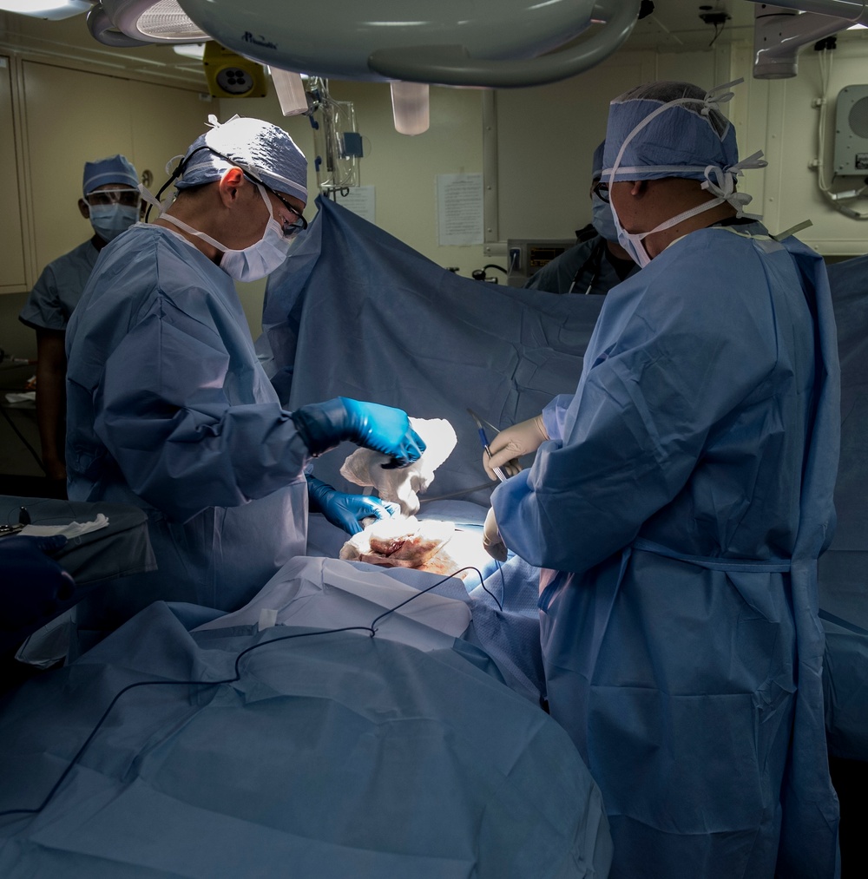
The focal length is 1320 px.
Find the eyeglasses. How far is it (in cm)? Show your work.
Location: (255, 179)
Endpoints: (193, 150), (306, 226)
Apparent size = sqrt((306 - 193)**2 + (226 - 150)**2) = 136 px
Physical size ~ 22.1 cm
Distance = focal length * physical size / apparent size = 1320 * 22.1 / 136 = 214.5 cm
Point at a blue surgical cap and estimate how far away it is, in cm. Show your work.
Location: (668, 133)
Endpoints: (607, 136), (733, 131)
Apparent size = sqrt((733 - 607)**2 + (136 - 131)**2) = 126 px
Physical size ~ 17.8 cm
Distance = focal length * physical size / apparent size = 1320 * 17.8 / 126 = 186.5 cm
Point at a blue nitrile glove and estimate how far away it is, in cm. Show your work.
Location: (358, 428)
Endpoints: (292, 416), (424, 444)
Apparent size = sqrt((424 - 292)**2 + (444 - 416)**2) = 135 px
Physical size ~ 20.5 cm
Distance = focal length * physical size / apparent size = 1320 * 20.5 / 135 = 200.4 cm
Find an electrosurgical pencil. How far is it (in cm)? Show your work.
Location: (485, 444)
Endpoints: (470, 409), (503, 482)
Apparent size = sqrt((503 - 470)**2 + (482 - 409)**2) = 80 px
Physical size ~ 13.5 cm
Distance = focal length * physical size / apparent size = 1320 * 13.5 / 80 = 222.8 cm
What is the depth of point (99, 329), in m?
1.896
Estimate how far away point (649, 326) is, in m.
1.756
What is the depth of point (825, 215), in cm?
304.9
